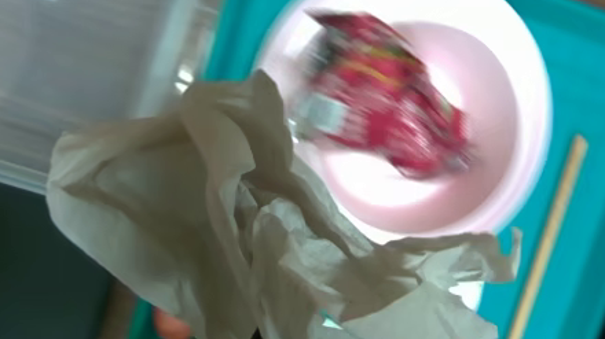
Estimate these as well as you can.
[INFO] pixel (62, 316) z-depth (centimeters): 27.6
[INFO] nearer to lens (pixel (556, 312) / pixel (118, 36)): pixel (118, 36)
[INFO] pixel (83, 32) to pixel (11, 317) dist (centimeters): 18.6
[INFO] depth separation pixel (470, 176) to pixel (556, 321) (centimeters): 4.9
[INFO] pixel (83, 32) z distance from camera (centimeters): 26.9
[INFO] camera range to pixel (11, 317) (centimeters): 27.3
